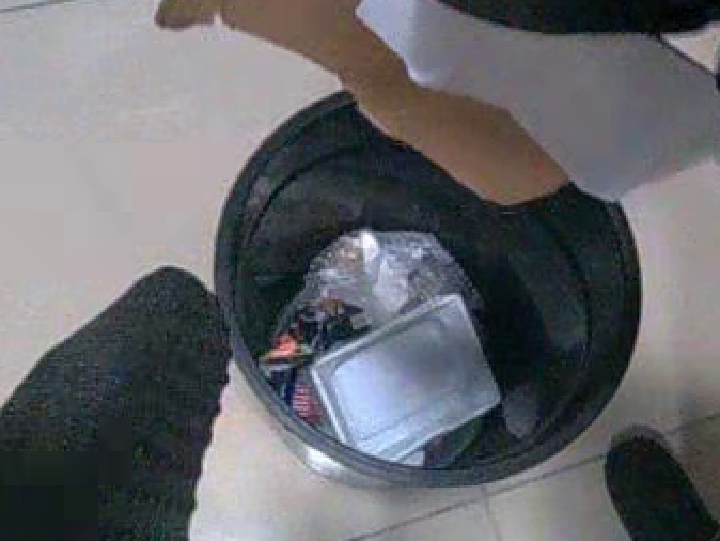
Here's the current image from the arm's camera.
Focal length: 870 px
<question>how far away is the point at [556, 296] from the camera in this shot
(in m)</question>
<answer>about 0.608 metres</answer>
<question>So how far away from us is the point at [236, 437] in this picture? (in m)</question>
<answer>about 0.690 metres</answer>
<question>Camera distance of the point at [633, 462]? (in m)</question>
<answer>about 0.687 metres</answer>
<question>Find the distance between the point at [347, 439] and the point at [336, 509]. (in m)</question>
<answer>about 0.069 metres</answer>
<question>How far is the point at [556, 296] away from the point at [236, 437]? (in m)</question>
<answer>about 0.274 metres</answer>
